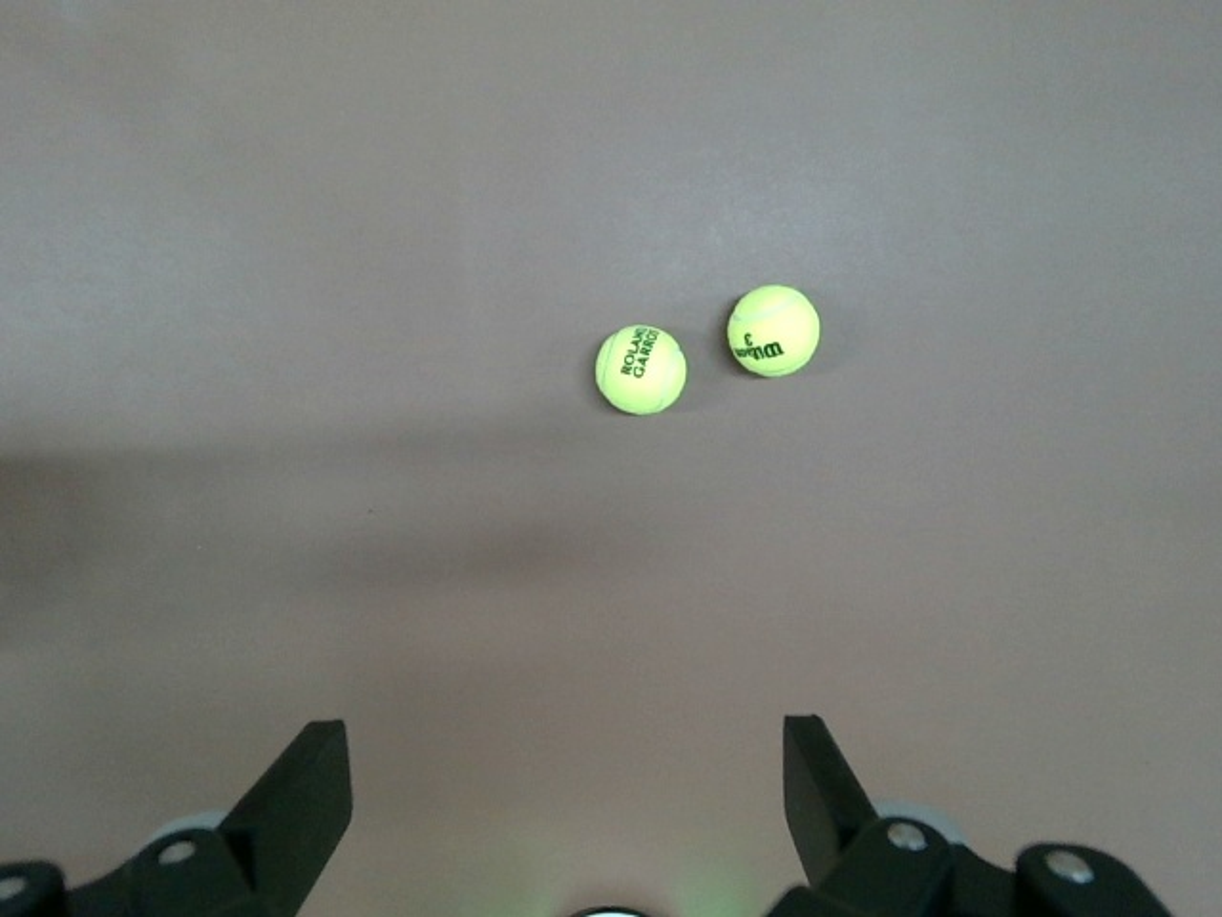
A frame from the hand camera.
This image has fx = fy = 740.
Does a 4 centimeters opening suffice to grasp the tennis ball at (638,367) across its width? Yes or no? No.
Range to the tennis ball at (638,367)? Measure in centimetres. 53.9 centimeters.
